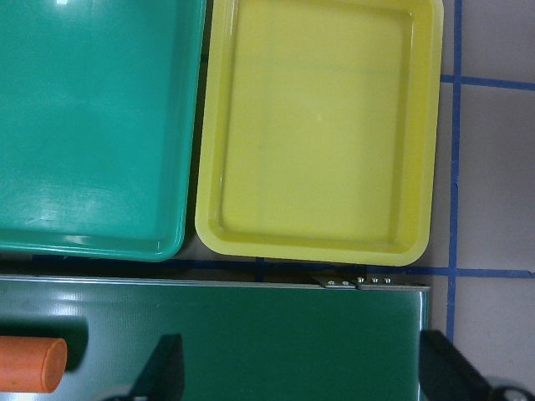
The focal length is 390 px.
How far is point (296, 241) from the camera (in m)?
0.440
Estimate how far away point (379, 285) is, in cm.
39.5
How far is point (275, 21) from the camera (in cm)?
45.5
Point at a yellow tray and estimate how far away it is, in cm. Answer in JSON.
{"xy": [320, 131], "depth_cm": 45.9}
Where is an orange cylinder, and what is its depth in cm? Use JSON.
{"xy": [32, 361], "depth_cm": 33.5}
